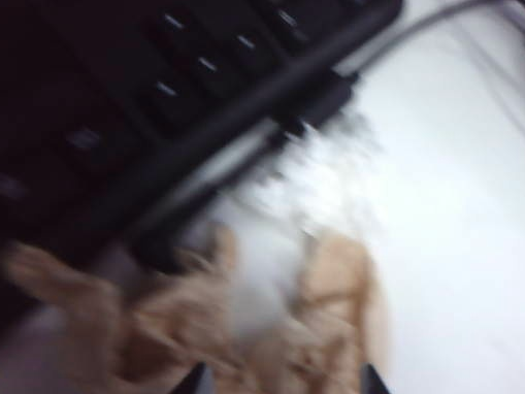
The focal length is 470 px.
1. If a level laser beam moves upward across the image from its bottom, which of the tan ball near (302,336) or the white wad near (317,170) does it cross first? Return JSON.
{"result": "the tan ball"}
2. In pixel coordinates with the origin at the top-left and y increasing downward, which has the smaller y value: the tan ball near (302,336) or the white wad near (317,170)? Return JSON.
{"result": "the white wad"}
